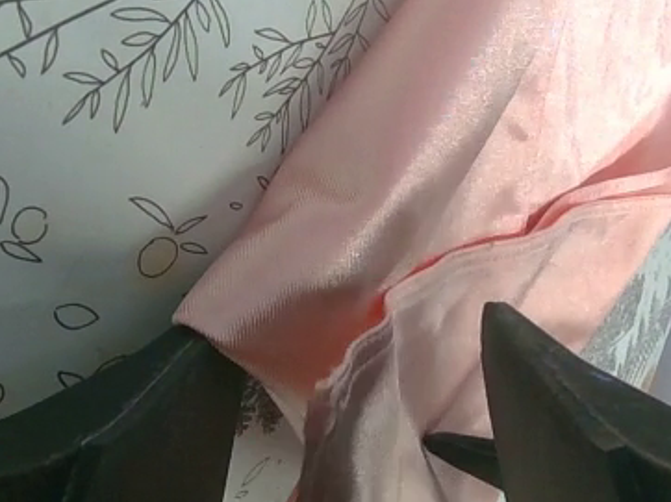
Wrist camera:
Query: How far does the camera sit from the point at x=392, y=2? Report lengths in centimetres. Leave out the unit.
Result: 15.9
Query: How far does the camera sit from the point at x=481, y=150? Report lengths in centimetres. Leave out the unit.
Result: 18.6
Query: How far does the camera sit from the point at x=384, y=149? Report lengths in centimetres. Leave out the unit.
Result: 15.0
Query: How far does the camera sit from the point at x=143, y=123? Report lengths in centimetres. Leave out the unit.
Result: 12.0
Query: How far does the camera sit from the point at x=23, y=58? Report lengths in centimetres. Leave out the unit.
Result: 10.1
Query: How far does the camera sit from the point at x=353, y=125? Report lengths in centimetres. Leave out the unit.
Result: 14.9
Query: Depth estimate for the point at x=649, y=132, please. Report lengths in centimetres. Leave out the unit.
Result: 30.5
Query: How far off is the point at x=353, y=125 from the point at x=384, y=149? Report lengths in centimetres. Leave out the unit.
Result: 0.8
